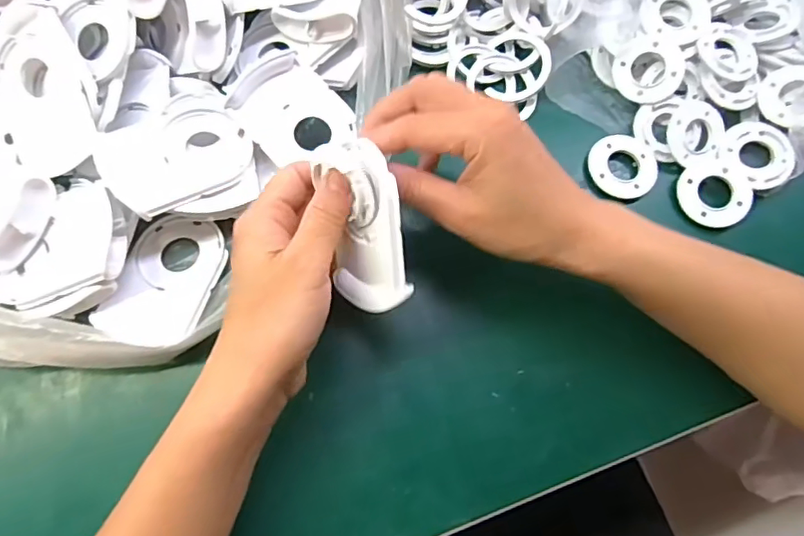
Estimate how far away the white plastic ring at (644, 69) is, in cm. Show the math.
Opposite edges: (611, 69), (685, 69)
Physical span ≈ 5.0 cm
Span in the image = 685 - 611 = 74 px
Focal length ≈ 560 px
Distance = focal length × physical span / span in the image = 560 × 5.0 / 74 = 37.8 cm
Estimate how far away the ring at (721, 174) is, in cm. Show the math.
Opposite edges: (682, 171), (743, 220)
Physical span ≈ 5.1 cm
Span in the image = √((743 - 682)² + (220 - 171)²) = 78 px
Distance = focal length × physical span / span in the image = 560 × 5.1 / 78 = 36.6 cm
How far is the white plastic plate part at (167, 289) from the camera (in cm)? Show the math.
Opposite edges: (208, 220), (129, 344)
Physical span ≈ 8.7 cm
Span in the image = √((208 - 129)² + (344 - 220)²) = 147 px
Distance = focal length × physical span / span in the image = 560 × 8.7 / 147 = 33.1 cm
